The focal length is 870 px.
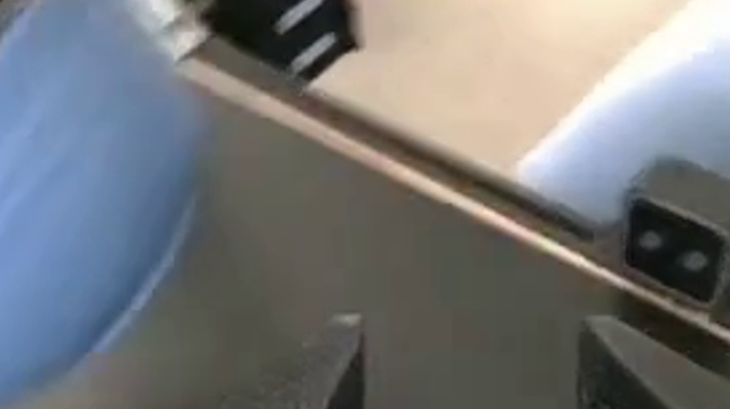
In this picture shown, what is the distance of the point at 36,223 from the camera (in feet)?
0.643

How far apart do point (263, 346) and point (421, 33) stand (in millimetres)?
1506

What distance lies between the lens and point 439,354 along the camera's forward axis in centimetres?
34.9

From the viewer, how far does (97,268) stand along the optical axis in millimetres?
211

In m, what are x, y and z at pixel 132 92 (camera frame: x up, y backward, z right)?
(0.029, -0.222, -0.059)

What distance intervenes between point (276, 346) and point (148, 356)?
5.5 cm

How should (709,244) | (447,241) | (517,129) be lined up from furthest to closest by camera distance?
(517,129) → (447,241) → (709,244)

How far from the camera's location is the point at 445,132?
1.593 metres

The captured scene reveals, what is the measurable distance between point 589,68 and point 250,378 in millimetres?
1417

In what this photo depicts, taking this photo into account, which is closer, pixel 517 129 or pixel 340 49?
pixel 340 49

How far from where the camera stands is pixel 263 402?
0.080 metres

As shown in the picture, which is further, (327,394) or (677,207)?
(677,207)

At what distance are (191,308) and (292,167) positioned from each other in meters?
0.092

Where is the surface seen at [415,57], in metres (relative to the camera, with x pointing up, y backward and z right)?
(0.297, -1.751, 0.104)

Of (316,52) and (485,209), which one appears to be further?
(316,52)

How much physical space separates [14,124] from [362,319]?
7.91 inches

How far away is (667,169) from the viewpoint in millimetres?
328

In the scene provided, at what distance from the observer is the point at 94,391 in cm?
36.1

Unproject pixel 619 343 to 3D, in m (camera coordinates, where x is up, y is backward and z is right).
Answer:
(-0.015, -0.094, 0.028)

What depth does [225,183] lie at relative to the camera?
1.424 ft

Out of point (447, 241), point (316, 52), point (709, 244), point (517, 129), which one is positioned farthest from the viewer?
point (517, 129)

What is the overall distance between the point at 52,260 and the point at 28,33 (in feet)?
0.169

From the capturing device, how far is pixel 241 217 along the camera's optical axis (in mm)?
415
